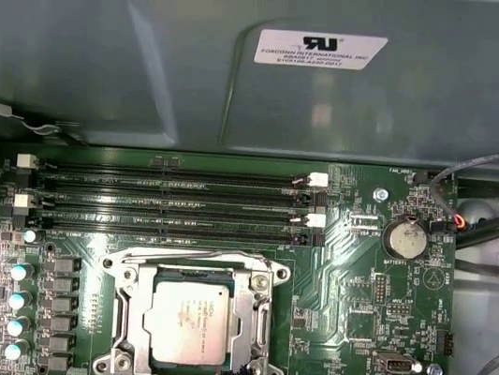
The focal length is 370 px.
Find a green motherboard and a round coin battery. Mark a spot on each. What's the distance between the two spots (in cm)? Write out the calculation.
Green motherboard: at (347, 310), depth ≈ 20.2 cm
Round coin battery: at (403, 239), depth ≈ 19.7 cm
Difference across the image ≈ 4.8 cm
Depth difference = 20.2 - 19.7 = 0.5 cm
Distance = √(difference across the image² + depth difference²) = √(4.8² + 0.5²) = 4.8 cm
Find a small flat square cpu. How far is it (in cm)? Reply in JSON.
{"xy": [190, 322], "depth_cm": 19.2}
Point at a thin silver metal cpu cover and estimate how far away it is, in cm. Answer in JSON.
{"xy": [262, 302], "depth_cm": 19.5}
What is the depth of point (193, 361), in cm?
19.2
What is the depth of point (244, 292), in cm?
19.4
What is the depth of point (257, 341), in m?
0.194
